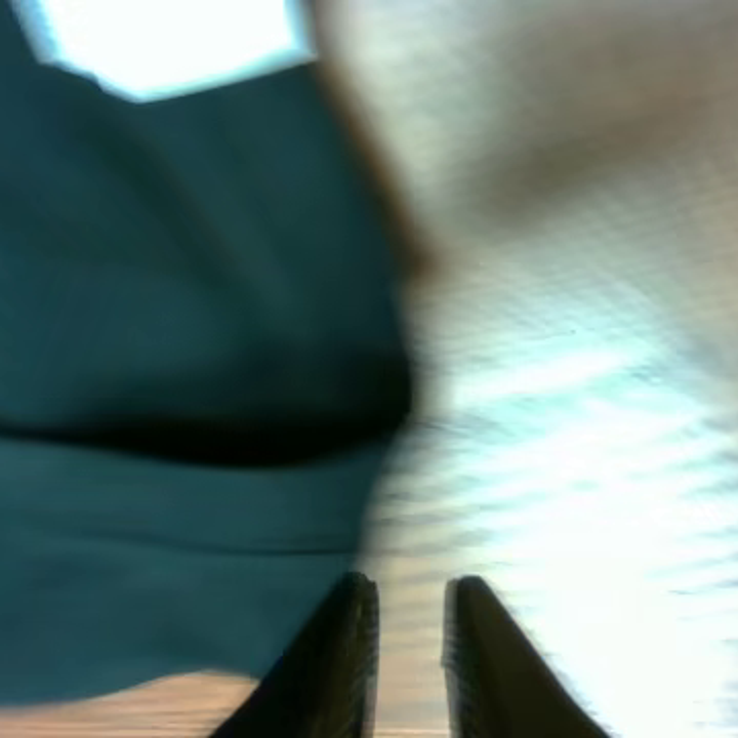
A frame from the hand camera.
Operator: I want to know how far the garment seen at [83, 372] is from the camera. [cm] Roughly is fine. Return JSON.
Robot: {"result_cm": 15}
Operator: Up-down offset from the TCP line to the small white label, per the wrist camera, in cm? Roughly is fine. Return JSON. Positive means down.
Robot: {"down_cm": -7}
Operator: Work out how much the end effector should move sideways and vertically to point at the garment seen at [83, 372]. [cm] Roughly is fine. Return JSON. Use signs: + is right and down.
Robot: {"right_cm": -8, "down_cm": -1}
Operator: Estimate how much forward motion is left before the fingertips draw even with the small white label. [cm] Roughly is fine. Return JSON.
Robot: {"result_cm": 6}
